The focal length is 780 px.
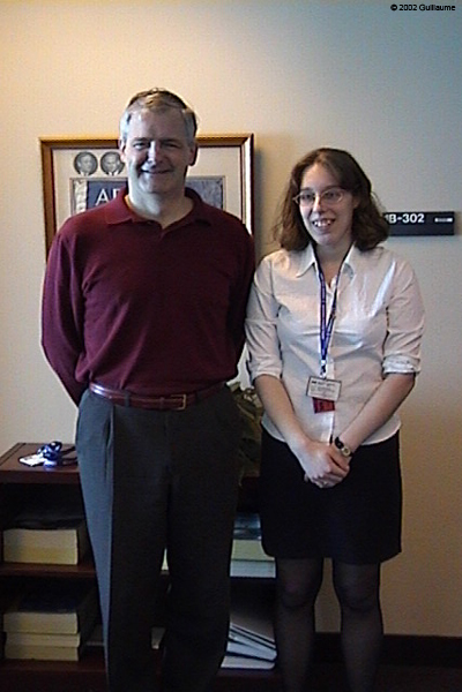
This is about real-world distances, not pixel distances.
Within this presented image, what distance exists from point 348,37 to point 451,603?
1.79 m

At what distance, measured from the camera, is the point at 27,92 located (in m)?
2.37

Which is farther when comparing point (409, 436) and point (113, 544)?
point (409, 436)

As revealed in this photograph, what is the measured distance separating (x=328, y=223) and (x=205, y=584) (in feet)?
2.90

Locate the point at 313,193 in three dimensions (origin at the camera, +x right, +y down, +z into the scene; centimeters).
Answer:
(19, -35, 180)

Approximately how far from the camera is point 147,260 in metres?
1.69

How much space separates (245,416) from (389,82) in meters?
1.08

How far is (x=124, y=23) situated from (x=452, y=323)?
1337mm

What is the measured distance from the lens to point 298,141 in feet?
7.68

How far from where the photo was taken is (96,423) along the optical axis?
1.72 metres

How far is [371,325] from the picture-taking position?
179cm

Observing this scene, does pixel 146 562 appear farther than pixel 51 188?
No

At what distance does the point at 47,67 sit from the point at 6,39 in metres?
0.15

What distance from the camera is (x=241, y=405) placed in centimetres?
219

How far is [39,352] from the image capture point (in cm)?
247

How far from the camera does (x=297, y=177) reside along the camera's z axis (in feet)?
6.12

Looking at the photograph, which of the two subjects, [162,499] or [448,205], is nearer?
[162,499]

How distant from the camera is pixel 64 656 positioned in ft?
7.34

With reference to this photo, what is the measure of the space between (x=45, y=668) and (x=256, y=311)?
3.93 ft

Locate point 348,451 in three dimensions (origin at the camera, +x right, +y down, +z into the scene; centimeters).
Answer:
(27, 24, 177)

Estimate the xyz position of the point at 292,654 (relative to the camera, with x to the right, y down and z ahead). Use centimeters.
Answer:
(15, 77, 196)
